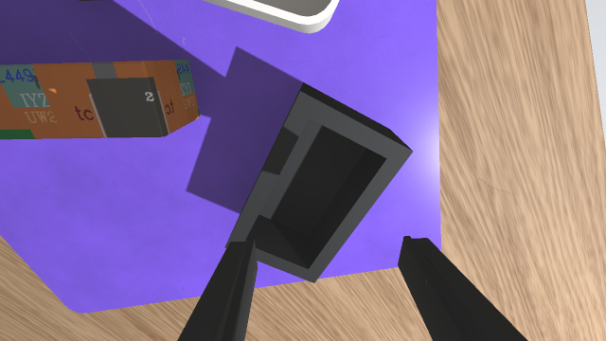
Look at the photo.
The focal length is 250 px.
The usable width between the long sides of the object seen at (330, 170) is 3.9 centimetres.
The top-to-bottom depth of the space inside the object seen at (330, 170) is 2.8 centimetres.
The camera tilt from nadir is 25 deg.
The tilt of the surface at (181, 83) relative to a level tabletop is 90 deg.
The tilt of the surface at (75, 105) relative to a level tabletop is 0 deg.
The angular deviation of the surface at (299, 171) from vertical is 90 deg.
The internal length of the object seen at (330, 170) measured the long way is 7.5 centimetres.
